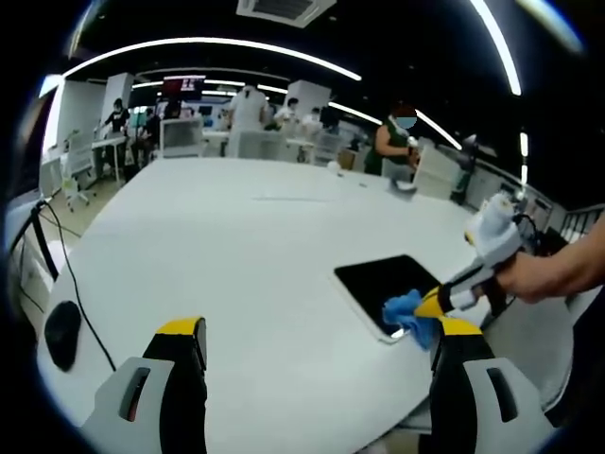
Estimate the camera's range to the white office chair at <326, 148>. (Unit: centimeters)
330.5 centimetres
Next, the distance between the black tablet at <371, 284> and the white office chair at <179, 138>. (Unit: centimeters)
209.9 centimetres
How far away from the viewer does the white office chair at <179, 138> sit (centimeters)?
149.6 centimetres
